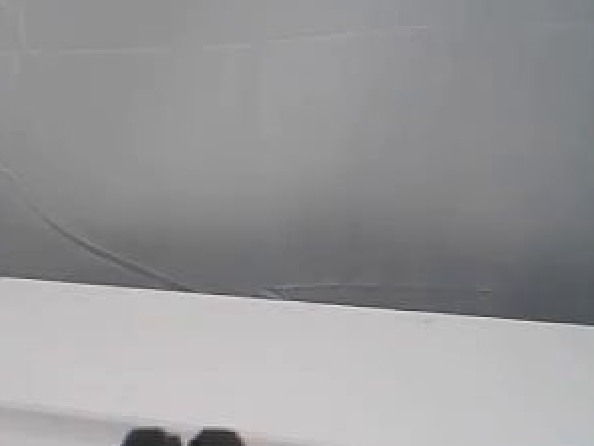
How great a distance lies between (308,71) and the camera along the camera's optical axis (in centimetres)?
78.7

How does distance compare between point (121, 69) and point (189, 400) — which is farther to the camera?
point (121, 69)

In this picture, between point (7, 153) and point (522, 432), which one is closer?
point (522, 432)

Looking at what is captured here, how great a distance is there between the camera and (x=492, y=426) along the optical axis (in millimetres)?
593

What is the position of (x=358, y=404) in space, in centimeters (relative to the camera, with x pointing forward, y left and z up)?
(59.9, -3.7, -10.9)

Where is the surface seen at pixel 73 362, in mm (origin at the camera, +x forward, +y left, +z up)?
(611, 141, -88)

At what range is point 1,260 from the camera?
0.835 m

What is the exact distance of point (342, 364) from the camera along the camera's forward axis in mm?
649

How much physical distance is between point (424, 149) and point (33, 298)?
1.075ft

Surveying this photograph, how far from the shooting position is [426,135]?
2.630ft

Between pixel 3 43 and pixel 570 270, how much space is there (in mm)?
491

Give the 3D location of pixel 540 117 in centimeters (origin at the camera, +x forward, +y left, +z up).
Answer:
(79.6, -18.4, 7.9)

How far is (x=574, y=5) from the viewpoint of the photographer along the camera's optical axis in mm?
771

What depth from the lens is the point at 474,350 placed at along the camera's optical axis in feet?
2.258

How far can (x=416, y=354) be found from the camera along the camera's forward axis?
0.673 metres

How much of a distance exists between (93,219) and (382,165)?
243mm

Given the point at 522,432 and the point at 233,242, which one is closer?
the point at 522,432

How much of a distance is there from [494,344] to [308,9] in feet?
0.942

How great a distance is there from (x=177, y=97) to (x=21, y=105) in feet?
0.426

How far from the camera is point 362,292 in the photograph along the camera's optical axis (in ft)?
2.762

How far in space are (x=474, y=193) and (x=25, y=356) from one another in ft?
1.270
